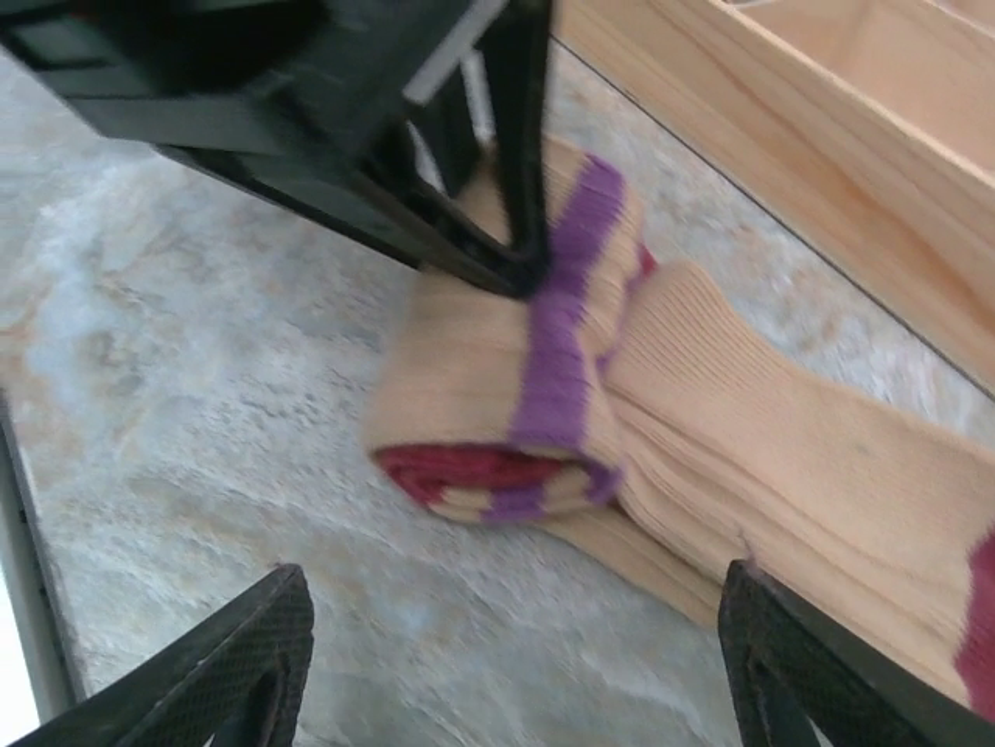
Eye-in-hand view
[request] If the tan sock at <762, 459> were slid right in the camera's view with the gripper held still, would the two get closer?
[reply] no
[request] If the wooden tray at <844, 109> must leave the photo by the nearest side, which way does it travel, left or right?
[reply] right
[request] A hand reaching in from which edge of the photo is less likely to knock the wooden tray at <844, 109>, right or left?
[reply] left
